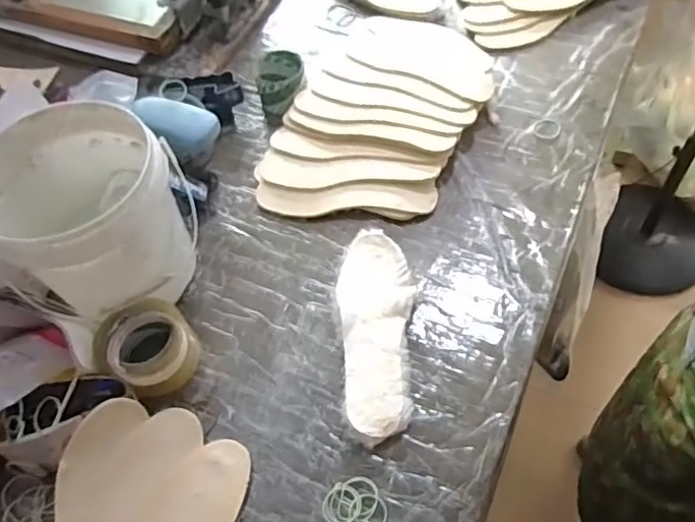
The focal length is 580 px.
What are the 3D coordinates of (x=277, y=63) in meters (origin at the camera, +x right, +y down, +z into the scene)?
(-0.107, -0.306, 0.989)

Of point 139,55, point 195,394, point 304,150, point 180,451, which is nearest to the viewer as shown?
point 180,451

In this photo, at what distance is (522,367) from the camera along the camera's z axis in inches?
26.42

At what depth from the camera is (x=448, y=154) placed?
873 millimetres

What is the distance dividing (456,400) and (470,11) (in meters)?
0.734

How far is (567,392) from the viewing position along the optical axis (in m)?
1.392

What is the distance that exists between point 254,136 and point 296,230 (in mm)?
213

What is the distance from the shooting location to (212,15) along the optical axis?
1083 mm

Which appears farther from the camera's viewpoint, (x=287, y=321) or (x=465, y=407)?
(x=287, y=321)

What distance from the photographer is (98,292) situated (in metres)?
0.710

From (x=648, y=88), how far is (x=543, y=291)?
1.086 meters

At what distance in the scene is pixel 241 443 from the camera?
0.662 meters

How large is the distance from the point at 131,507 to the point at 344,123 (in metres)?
0.608

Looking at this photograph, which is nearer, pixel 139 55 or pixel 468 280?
pixel 468 280

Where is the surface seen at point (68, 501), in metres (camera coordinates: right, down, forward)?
(-0.298, 0.260, 0.609)

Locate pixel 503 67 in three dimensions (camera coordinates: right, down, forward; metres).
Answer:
(0.259, -0.308, 0.990)

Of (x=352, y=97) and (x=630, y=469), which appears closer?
(x=630, y=469)

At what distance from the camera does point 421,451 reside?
62.8 centimetres

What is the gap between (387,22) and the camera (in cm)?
108.9

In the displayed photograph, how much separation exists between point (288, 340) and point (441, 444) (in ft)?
0.769

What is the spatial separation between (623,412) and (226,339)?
23.05 inches

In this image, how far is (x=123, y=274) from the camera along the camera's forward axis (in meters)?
0.700

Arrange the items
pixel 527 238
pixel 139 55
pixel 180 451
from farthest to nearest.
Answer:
pixel 139 55 → pixel 527 238 → pixel 180 451
